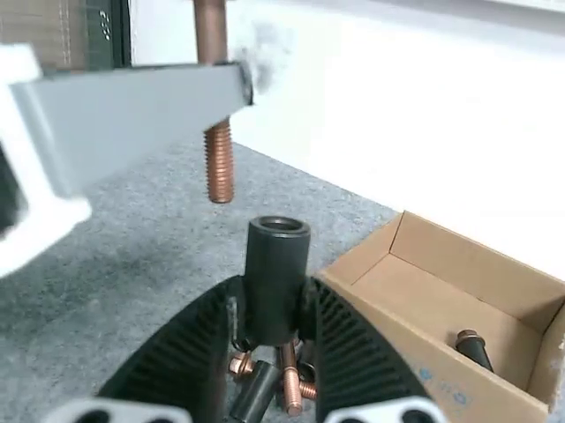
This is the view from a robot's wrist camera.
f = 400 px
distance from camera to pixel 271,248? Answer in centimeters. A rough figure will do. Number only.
10
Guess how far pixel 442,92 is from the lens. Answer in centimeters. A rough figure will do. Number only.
43
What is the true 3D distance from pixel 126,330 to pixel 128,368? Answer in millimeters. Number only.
216
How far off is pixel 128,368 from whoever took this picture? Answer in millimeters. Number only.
79
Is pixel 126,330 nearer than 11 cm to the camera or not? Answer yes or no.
No
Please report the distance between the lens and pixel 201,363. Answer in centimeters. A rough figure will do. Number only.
9
